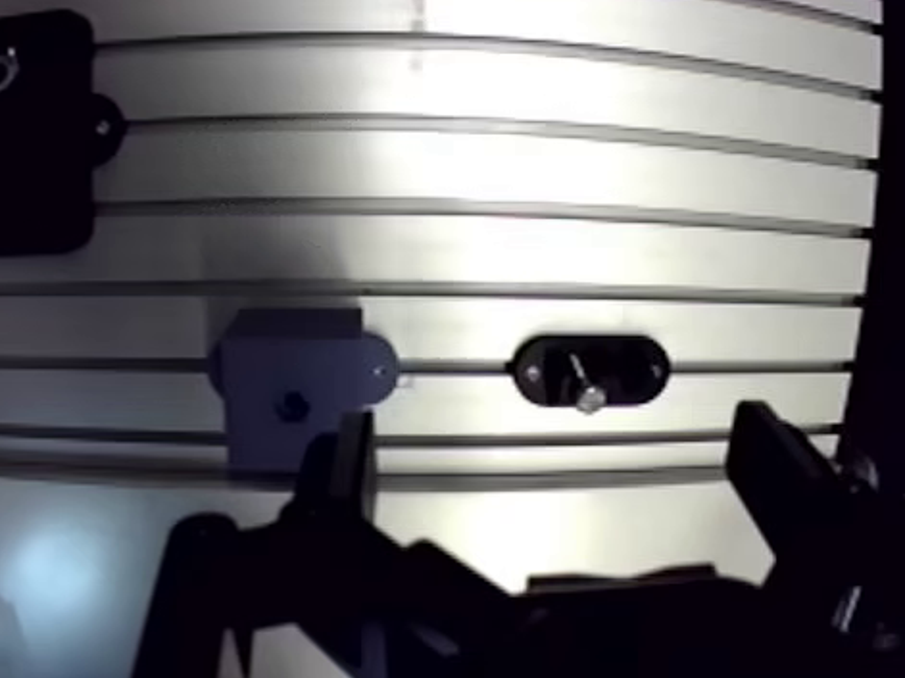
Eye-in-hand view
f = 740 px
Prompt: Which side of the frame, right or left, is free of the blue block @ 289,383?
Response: Right

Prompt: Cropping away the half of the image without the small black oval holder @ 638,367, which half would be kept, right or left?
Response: Right

